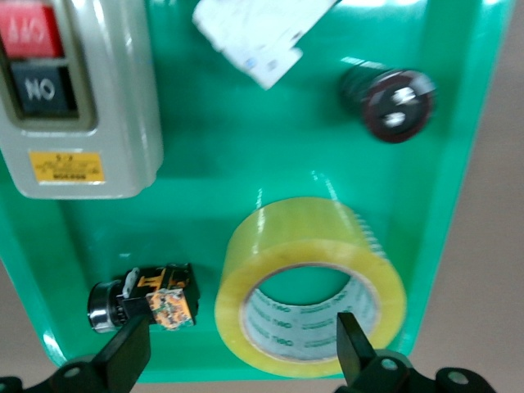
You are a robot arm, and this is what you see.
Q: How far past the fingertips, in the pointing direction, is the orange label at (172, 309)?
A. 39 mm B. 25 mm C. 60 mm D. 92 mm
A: A. 39 mm
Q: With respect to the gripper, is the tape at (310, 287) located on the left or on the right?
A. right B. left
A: A. right
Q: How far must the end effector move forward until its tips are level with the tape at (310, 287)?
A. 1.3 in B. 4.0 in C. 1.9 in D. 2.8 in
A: D. 2.8 in
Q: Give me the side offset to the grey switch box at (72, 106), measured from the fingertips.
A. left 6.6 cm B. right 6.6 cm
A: A. left 6.6 cm
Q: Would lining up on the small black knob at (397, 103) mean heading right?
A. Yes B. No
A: A. Yes
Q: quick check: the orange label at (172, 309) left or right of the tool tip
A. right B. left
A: B. left
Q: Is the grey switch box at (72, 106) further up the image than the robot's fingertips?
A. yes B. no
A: A. yes
